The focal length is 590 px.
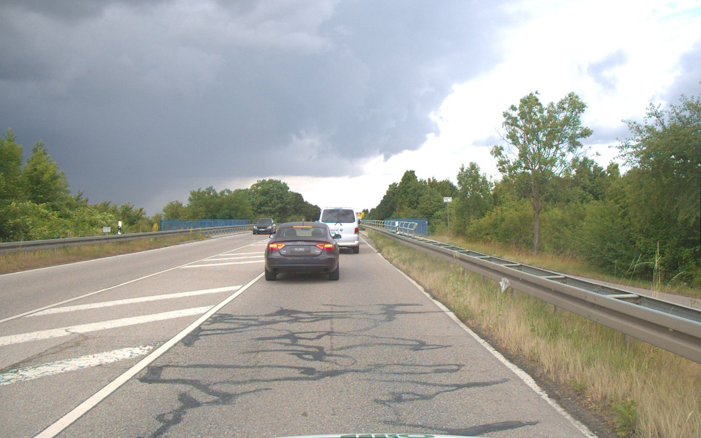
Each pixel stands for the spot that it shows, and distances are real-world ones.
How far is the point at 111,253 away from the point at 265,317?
650 inches

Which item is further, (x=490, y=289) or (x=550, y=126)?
(x=550, y=126)

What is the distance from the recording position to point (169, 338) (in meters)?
7.54

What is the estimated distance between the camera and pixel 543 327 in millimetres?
7118

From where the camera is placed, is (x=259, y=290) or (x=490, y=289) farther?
(x=259, y=290)

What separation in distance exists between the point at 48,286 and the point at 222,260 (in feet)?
28.3

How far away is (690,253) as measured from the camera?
14.3m

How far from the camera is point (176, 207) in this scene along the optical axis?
68.1 metres

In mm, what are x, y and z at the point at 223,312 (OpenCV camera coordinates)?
(-2169, 1515, 9623)

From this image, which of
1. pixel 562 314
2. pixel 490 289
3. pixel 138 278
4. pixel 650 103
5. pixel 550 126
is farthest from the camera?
pixel 550 126

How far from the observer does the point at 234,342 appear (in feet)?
24.0

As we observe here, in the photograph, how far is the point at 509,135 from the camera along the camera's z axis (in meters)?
22.5

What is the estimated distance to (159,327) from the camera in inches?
327

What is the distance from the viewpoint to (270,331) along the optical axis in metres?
8.05

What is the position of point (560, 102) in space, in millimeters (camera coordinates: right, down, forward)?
(7900, -4157, 22828)

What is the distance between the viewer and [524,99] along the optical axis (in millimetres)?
24404

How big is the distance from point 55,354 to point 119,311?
3029mm

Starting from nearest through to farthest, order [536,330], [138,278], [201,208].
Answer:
[536,330], [138,278], [201,208]

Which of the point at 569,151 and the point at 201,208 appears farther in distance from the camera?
the point at 201,208

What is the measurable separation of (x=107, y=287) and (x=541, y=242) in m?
16.4

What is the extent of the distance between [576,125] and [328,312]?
15865 millimetres

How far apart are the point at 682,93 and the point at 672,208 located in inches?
159

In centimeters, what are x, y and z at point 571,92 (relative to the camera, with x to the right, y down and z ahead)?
(831, -453, 2279)
